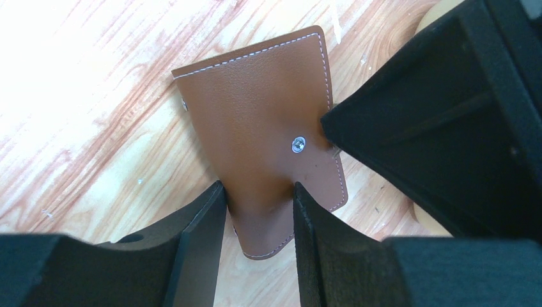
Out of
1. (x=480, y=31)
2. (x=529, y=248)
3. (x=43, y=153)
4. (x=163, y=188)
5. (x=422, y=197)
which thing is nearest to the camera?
(x=529, y=248)

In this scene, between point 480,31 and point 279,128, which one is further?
point 279,128

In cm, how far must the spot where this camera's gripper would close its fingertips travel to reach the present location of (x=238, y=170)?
2.4

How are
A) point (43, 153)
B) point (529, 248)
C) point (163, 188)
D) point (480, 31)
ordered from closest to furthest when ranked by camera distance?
point (529, 248), point (480, 31), point (43, 153), point (163, 188)

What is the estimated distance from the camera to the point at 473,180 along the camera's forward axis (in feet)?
0.261

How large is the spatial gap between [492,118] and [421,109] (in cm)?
2.1

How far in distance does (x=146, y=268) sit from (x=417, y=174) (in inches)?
3.51

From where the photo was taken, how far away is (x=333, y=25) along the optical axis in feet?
0.534

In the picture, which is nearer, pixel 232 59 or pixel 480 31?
pixel 480 31

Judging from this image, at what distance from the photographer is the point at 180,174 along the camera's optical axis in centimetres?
14.4

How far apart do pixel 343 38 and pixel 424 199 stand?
114 millimetres

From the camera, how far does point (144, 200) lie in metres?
0.139

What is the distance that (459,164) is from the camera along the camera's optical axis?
8.2cm

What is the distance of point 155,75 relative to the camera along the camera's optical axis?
12.9 cm

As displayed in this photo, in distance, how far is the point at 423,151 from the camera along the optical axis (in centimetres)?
9.2

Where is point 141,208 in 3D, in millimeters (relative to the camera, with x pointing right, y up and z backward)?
(-65, -29, -139)

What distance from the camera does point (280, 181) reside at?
0.140 m

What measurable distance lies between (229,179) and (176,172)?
3.1cm

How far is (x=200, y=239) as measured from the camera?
8.8 cm

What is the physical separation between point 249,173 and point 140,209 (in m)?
0.059

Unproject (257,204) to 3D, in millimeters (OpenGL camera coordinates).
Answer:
(-5, -26, -139)

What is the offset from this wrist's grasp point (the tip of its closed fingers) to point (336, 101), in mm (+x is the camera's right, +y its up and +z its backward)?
(49, 52, -27)

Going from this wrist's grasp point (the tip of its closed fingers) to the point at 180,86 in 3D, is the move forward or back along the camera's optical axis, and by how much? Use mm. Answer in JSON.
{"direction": "back", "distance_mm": 33}

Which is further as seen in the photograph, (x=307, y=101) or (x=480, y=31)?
(x=307, y=101)

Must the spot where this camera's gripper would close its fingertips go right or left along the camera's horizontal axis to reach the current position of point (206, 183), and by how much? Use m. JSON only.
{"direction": "left", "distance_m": 0.028}

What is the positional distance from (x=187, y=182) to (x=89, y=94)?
61 millimetres

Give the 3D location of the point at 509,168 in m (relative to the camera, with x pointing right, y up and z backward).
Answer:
(0.062, -0.004, -0.070)
